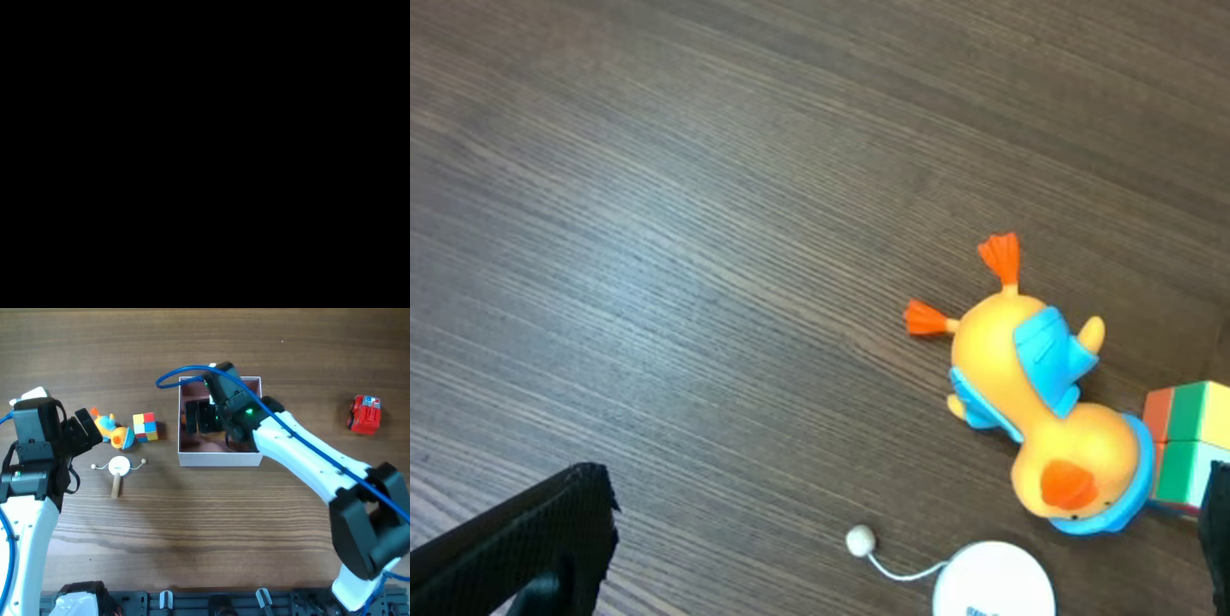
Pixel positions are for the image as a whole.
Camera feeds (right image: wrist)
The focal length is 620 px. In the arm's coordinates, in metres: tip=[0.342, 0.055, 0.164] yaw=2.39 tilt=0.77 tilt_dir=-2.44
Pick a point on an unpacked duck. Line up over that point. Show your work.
Unpacked duck: pixel (1033, 398)
Where the gripper would land: (860, 480)
Error right in the image ≈ 0.064 m
Error up in the image ≈ 0.031 m
Image right, in the arm's axes = (cos(yaw), sin(yaw)) = (cos(2.39), sin(2.39)) = (-0.731, 0.683)
Image up, in the arm's axes = (-sin(yaw), cos(yaw)) = (-0.683, -0.731)
Move = error right × image right + error up × image up = 0.064 × (-0.731, 0.683) + 0.031 × (-0.683, -0.731) = (-0.068, 0.021) m
Target = tip + move = (0.342, 0.055) + (-0.068, 0.021) = (0.274, 0.076) m
Length of the move = √((-0.068)² + 0.021²) = 0.071 m
Lined up before moving (within 0.02 m)? 0.071 ≥ 0.02, so no
